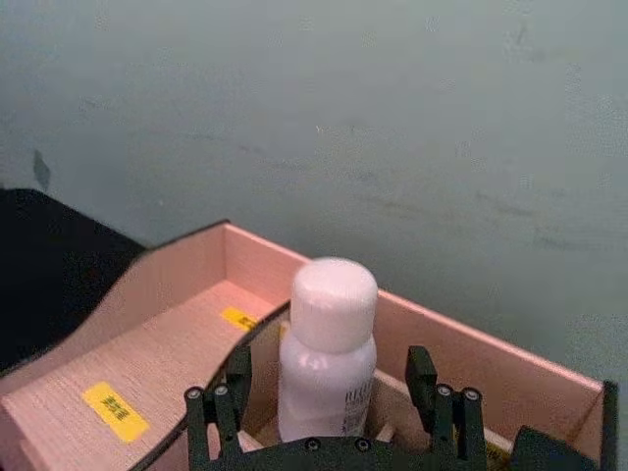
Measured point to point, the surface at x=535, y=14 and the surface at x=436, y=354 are 21 cm apart.
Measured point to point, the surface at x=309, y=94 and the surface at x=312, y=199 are 9 cm apart.
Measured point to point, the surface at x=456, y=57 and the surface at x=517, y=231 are 12 cm apart.
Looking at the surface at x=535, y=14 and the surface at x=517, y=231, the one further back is the surface at x=517, y=231.
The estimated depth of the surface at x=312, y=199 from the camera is 36 cm.
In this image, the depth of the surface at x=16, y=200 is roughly 67 cm.
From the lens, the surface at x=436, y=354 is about 23 cm away.
